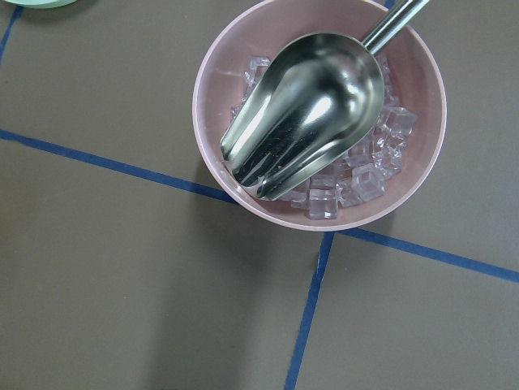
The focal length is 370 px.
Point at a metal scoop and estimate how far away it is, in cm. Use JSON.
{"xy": [316, 101], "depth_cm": 31.0}
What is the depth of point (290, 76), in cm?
31.0
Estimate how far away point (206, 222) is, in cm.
38.2
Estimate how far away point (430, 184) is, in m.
0.379
